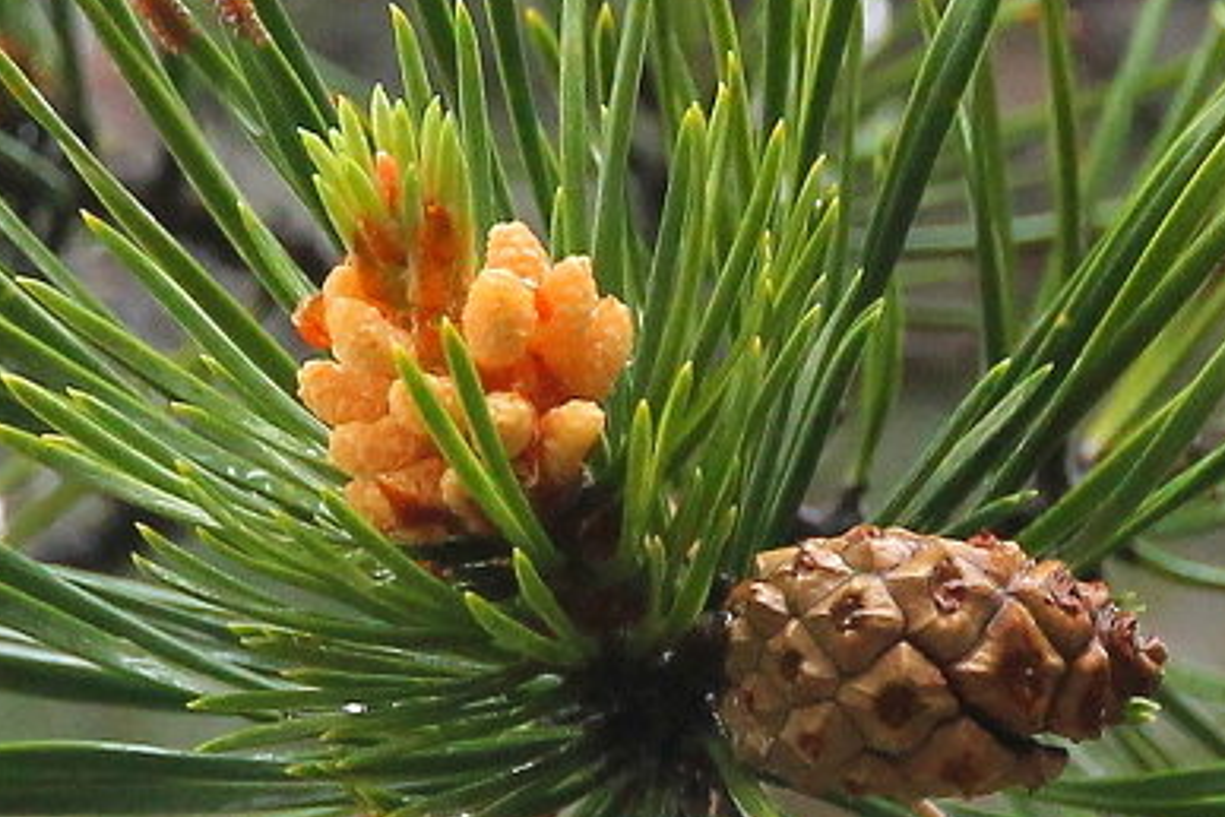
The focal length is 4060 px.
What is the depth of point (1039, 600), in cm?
28.2
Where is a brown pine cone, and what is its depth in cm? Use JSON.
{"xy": [922, 666], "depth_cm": 27.9}
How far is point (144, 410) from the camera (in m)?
0.29
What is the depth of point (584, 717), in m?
0.30
